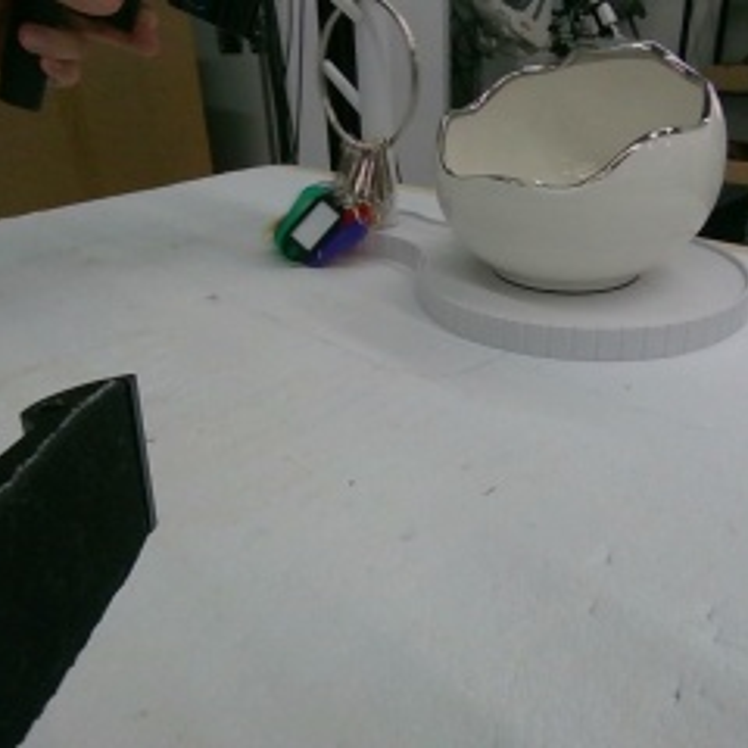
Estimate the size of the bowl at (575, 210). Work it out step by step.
True span ≈ 12.3 cm
Edge pixels: (447, 216), (724, 129)
Span in the image = √((724 − 447)² + (216 − 129)²) = 290 px
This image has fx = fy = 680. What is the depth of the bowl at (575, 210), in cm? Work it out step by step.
Distance = focal length × true span / span in the image = 680 × 12.3 / 290 = 28.8 cm
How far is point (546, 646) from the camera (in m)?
0.160
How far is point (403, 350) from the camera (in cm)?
30.7
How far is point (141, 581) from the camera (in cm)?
18.4
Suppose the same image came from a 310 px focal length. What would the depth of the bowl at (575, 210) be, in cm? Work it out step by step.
Distance = focal length × true span / span in the image = 310 × 12.3 / 290 = 13.1 cm
